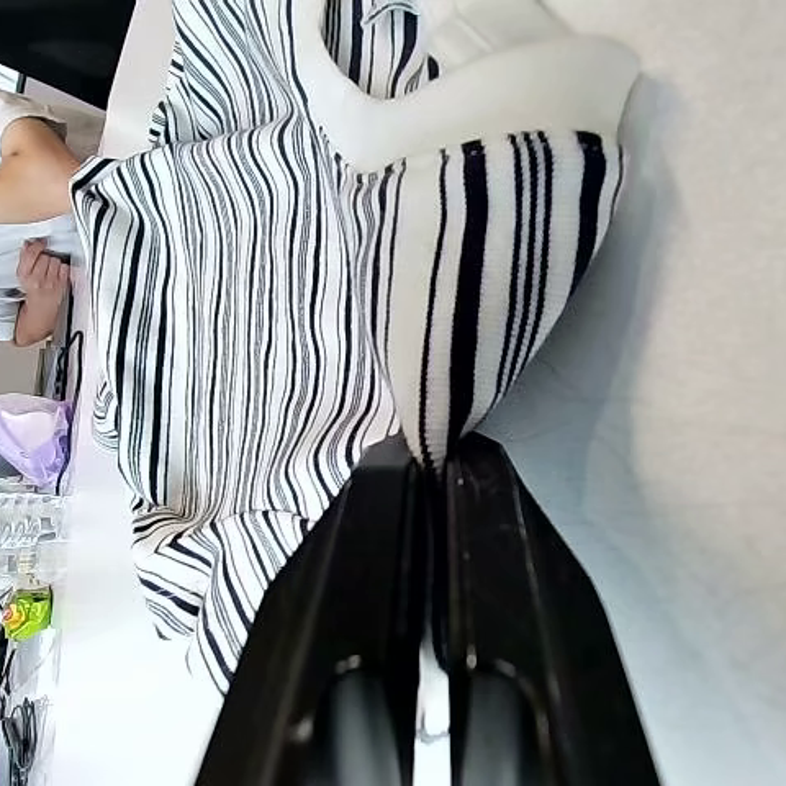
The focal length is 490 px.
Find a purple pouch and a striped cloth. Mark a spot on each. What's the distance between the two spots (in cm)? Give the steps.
Purple pouch: pixel (23, 426), depth: about 62.4 cm
Striped cloth: pixel (300, 307), depth: about 15.3 cm
Difference in the image plane: about 49.4 cm
Depth difference = 62.4 - 15.3 = 47.1 cm
Distance = sqrt(difference in the image plane^2 + depth difference^2) = sqrt(49.4^2 + 47.1^2) = 68.3 cm
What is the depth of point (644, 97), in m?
0.09
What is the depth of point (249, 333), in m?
0.18
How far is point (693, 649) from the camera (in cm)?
7.7
